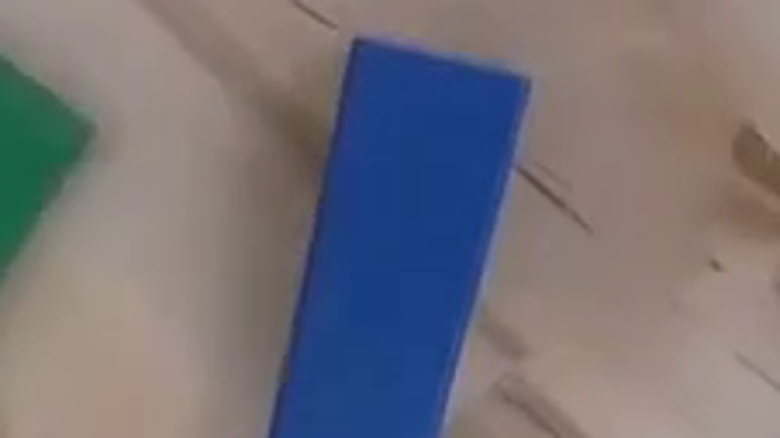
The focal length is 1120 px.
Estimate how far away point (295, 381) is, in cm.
15.8
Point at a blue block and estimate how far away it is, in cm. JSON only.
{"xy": [419, 170], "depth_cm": 14.8}
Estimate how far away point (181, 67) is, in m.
0.164
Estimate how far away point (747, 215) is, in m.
0.159
